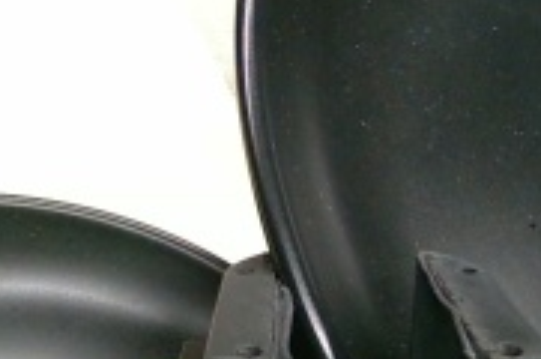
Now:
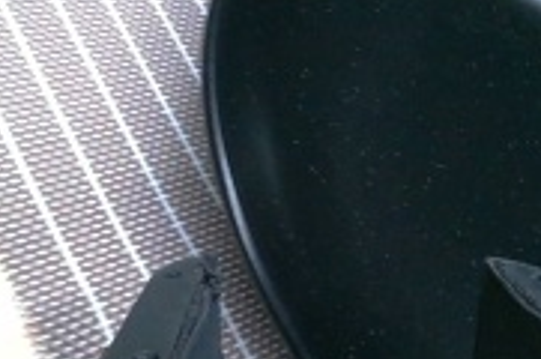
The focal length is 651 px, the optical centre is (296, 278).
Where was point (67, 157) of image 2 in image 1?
hidden
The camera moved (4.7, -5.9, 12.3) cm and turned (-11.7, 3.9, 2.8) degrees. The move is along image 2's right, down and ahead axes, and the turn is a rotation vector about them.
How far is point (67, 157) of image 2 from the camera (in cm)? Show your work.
Same point in image 1: hidden, so can't triangulate
Estimated depth: about 14.2 cm
